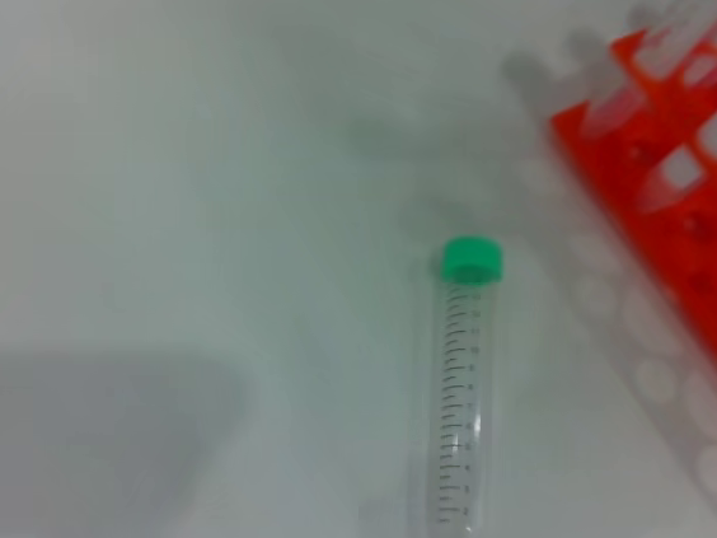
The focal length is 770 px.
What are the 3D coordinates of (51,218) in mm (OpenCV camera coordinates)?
(-99, -17, 251)

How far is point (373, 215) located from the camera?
282mm

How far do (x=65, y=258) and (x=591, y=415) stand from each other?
18.5 cm

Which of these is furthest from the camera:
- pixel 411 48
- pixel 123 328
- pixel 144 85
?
pixel 411 48

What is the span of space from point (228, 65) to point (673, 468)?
21.6 centimetres

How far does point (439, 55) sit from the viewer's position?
1.047 ft

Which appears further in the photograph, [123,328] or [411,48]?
[411,48]

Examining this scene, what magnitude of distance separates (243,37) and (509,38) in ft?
0.374

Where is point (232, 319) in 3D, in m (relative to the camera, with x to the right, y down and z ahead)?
(-0.042, 0.017, 0.254)

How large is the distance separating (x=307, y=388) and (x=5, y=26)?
16.6cm

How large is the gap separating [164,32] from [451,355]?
0.523 feet

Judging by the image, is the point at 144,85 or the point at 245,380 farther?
the point at 144,85

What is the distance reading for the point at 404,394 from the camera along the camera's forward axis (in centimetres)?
25.9

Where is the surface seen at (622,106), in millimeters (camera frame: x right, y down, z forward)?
(97, -60, 289)

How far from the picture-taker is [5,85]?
10.45 inches

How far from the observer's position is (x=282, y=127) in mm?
287

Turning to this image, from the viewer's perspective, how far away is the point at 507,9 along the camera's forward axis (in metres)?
0.339

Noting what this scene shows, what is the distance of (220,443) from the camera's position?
238mm

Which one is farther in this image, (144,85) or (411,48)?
(411,48)

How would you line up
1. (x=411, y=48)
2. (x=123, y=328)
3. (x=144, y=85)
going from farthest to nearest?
(x=411, y=48)
(x=144, y=85)
(x=123, y=328)

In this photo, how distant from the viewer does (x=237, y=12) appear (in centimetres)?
30.2

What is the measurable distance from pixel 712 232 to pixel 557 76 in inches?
3.52

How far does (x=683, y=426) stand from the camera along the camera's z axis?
281 millimetres
